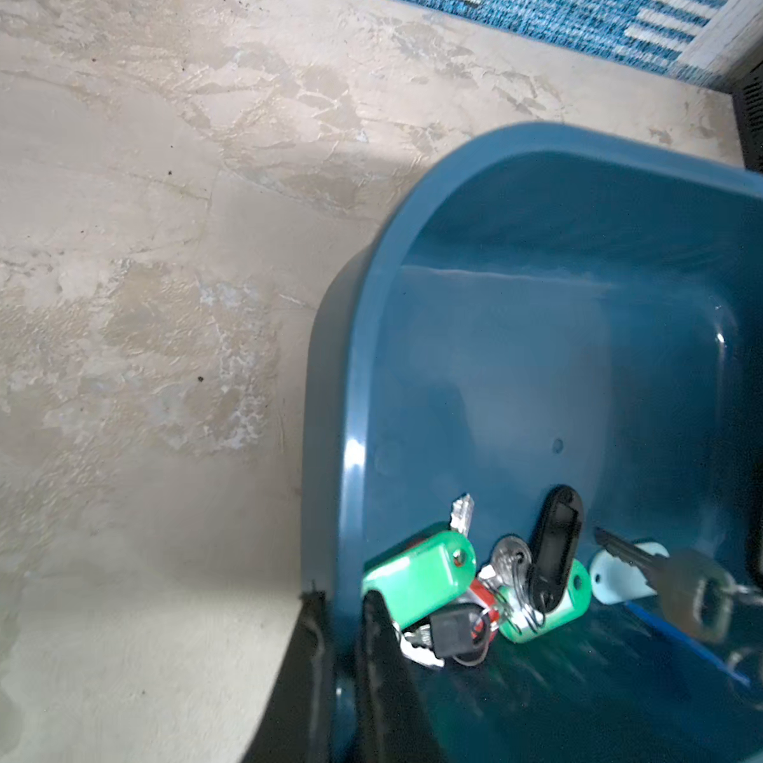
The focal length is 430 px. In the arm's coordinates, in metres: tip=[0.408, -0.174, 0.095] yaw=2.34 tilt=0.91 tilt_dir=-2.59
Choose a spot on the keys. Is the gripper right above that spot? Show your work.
Keys: pixel (483, 595)
Spot straight below the gripper: (294, 594)
Error right in the picture ≈ 0.074 m
Error up in the picture ≈ 0.000 m
Picture right, in the arm's axes = (cos(yaw), sin(yaw)) = (cos(2.34), sin(2.34)) = (-0.696, 0.718)
Picture up, in the arm's axes = (-sin(yaw), cos(yaw)) = (-0.718, -0.696)
Move = error right * picture right + error up * picture up = 0.074 * (-0.696, 0.718) + 0.000 * (-0.718, -0.696) = (-0.052, 0.053) m
Target = tip + move = (0.408, -0.174) + (-0.052, 0.053) = (0.356, -0.121) m
Distance to move = sqrt((-0.052)^2 + 0.053^2) = 0.074 m
Lined up (within 0.02 m)? 0.074 >= 0.02, so no
